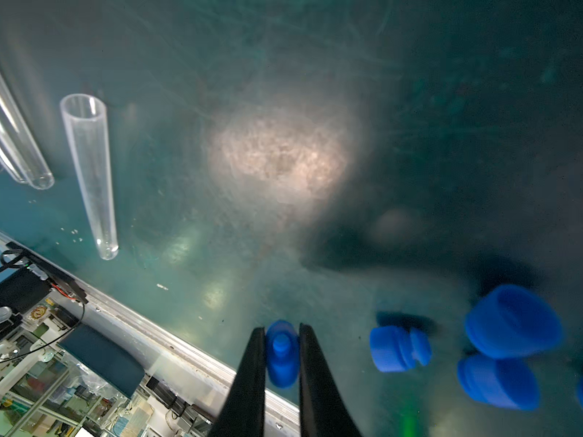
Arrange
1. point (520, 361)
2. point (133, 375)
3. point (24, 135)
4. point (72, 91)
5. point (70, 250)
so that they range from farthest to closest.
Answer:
point (133, 375) > point (70, 250) > point (24, 135) > point (72, 91) > point (520, 361)

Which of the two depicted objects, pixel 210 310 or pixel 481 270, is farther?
pixel 210 310

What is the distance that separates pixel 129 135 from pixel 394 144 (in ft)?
0.388

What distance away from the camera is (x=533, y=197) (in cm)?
6.6

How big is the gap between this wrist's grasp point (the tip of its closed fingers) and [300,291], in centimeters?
4.0

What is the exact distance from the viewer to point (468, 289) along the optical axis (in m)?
0.091

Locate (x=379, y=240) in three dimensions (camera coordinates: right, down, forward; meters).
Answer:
(0.032, 0.007, 0.093)

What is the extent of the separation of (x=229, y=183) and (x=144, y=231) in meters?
0.105

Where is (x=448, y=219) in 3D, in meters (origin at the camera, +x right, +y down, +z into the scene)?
(0.047, 0.000, 0.078)

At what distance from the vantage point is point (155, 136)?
0.106m

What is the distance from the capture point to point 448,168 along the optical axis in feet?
0.226

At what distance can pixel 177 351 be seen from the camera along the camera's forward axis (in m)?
0.362

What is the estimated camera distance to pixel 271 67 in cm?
6.9

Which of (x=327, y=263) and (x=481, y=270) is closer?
(x=481, y=270)

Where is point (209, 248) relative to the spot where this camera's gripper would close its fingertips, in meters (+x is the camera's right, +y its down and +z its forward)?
(-0.045, -0.028, 0.050)

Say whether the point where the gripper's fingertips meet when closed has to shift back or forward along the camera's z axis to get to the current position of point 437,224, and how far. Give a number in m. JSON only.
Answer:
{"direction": "back", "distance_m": 0.018}

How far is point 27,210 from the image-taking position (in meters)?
0.275

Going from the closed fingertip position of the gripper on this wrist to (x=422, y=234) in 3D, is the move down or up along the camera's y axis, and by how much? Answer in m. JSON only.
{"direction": "up", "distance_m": 0.040}

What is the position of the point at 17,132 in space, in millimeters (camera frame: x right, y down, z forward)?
(-189, -55, 154)

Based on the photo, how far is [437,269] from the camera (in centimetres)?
9.1

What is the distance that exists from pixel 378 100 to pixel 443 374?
0.128 m

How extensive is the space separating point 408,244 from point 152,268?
206 mm

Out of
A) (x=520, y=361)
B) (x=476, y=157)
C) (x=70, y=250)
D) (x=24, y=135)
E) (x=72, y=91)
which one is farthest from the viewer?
(x=70, y=250)

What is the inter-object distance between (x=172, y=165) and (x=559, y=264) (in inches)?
5.64

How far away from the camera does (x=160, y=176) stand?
0.123 m

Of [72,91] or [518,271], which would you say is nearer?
[518,271]

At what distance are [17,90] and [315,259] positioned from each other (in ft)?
0.632
